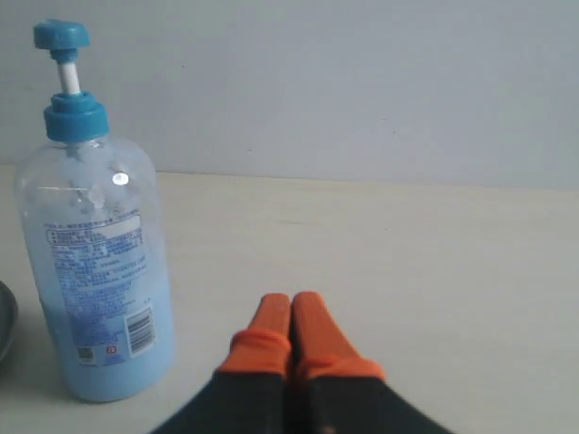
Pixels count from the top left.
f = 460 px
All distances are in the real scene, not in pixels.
Input: how far pixel x=42, y=324 from pixel x=84, y=86
Output: ~384 millimeters
Input: From the camera's point of view, is pixel x=84, y=86 or pixel x=86, y=193 farther away?
Output: Pixel x=84, y=86, by depth.
Input: Depth order question: does pixel x=467, y=33 come after pixel x=155, y=385 going away from the camera? (Y/N)
Output: Y.
Input: Work out whether pixel x=391, y=88 or pixel x=42, y=324 is the more distant one.
Output: Looks like pixel x=391, y=88.
